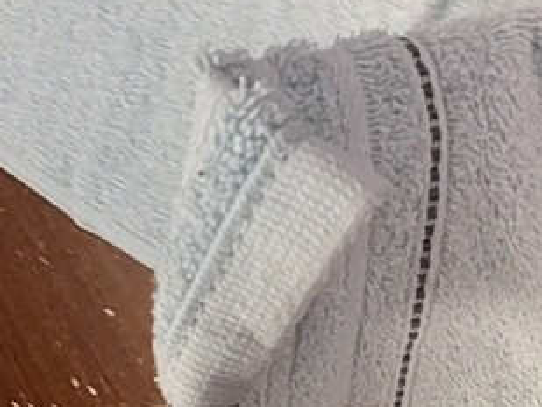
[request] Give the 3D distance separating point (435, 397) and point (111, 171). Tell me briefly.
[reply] About 13.3 cm apart.
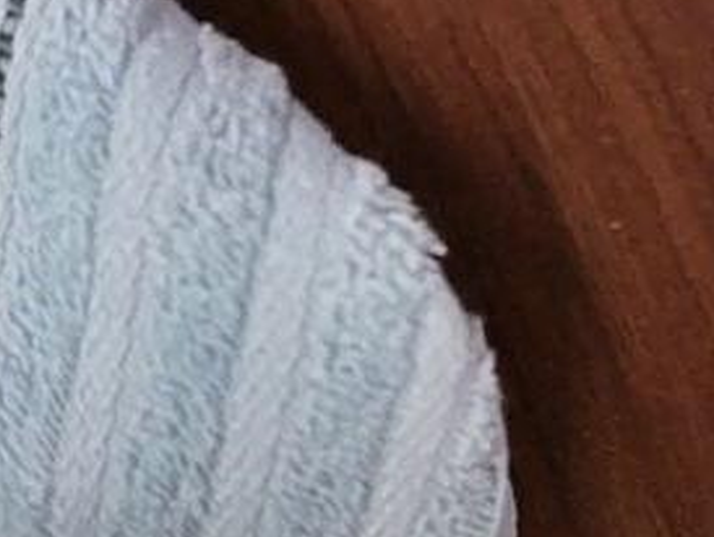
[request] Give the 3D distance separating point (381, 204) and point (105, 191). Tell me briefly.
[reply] About 3.0 cm apart.
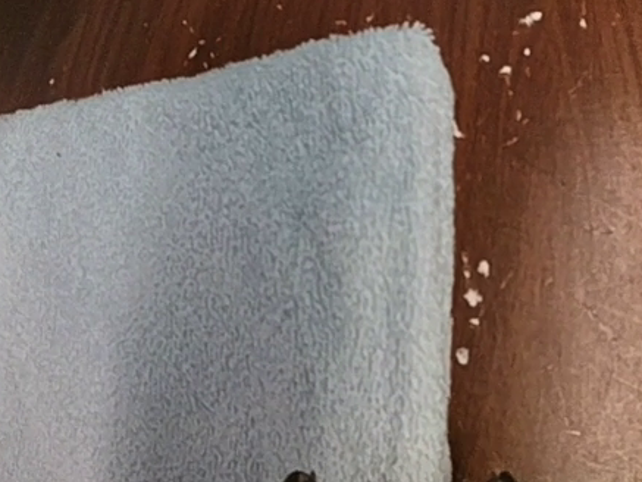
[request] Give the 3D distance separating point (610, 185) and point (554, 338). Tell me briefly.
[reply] About 4.5 cm apart.
